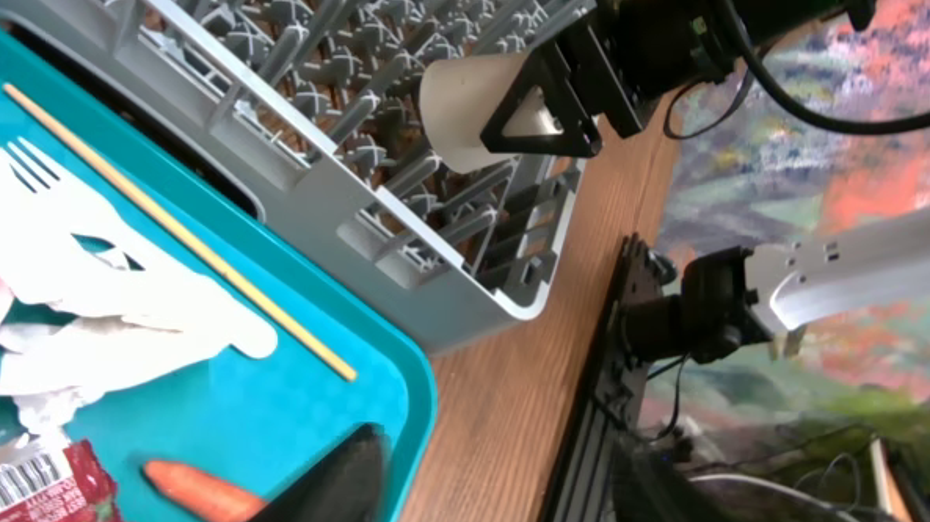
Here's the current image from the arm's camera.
[request] Would the jaws have to travel up or down in the wrist-cam image to be aimed directly at the orange carrot @ (217, 500)?
[reply] Down
[request] Tool tip moves 20 centimetres along its heading. Still short of the orange carrot @ (217, 500) afterwards?
[reply] Nope
[request] how far till the fingertips are even with the wooden stick @ (115, 177)
I need it in cm.
[reply] About 19.6 centimetres
[request] How close are the fingertips to the red snack wrapper @ (55, 488), distance-wise (cm)?
[reply] About 22.5 centimetres
[request] Tell me whether the orange carrot @ (217, 500) sits left of the fingers.
[reply] Yep
[request] Need the left-right offset of the wooden stick @ (115, 177) wrt the fingertips. I need it in cm.
[reply] 20.8 centimetres left
